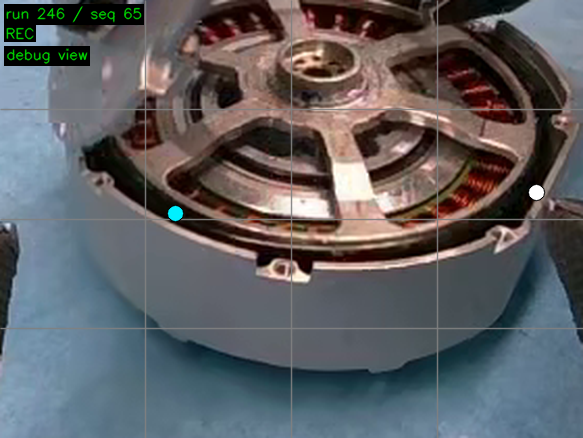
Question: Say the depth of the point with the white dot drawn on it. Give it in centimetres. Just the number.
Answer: 13.7

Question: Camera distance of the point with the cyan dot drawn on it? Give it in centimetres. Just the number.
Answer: 12.7

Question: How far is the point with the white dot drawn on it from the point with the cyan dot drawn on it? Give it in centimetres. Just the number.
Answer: 5.8

